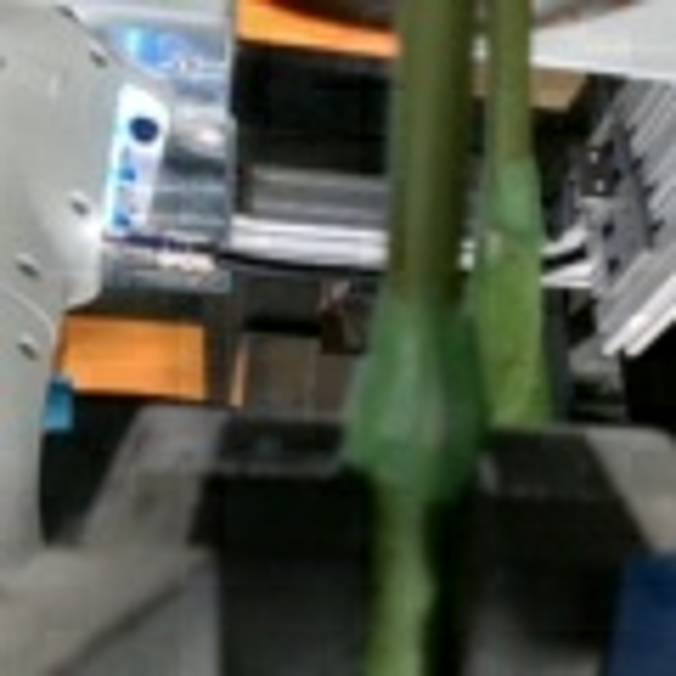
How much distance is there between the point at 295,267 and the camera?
520mm

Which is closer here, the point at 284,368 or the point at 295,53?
the point at 295,53

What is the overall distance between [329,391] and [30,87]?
6.109 feet

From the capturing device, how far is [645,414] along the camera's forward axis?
5.310ft

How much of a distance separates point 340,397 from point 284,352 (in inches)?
7.44

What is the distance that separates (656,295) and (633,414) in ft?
4.002

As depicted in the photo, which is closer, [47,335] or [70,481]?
[47,335]

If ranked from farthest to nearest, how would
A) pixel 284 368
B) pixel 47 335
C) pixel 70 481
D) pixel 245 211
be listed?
pixel 284 368, pixel 70 481, pixel 245 211, pixel 47 335

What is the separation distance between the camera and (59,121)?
0.393 m

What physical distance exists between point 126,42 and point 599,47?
0.243 meters

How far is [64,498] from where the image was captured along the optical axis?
1.054 metres

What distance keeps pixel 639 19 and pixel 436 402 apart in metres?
0.256

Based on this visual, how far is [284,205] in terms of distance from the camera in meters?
0.611

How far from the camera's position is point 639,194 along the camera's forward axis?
507mm

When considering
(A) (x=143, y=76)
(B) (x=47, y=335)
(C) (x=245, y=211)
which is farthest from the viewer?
(C) (x=245, y=211)

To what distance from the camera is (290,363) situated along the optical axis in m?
2.226

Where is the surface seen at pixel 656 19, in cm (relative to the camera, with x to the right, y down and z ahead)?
(9.3, -11.0, 27.8)

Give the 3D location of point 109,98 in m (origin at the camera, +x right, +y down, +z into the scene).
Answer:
(-0.124, -0.129, 0.418)

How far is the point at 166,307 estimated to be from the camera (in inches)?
86.04

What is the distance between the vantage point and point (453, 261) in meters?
0.064

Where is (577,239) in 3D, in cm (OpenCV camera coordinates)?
(15.2, -8.9, 61.2)

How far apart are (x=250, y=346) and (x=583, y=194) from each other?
172.1cm
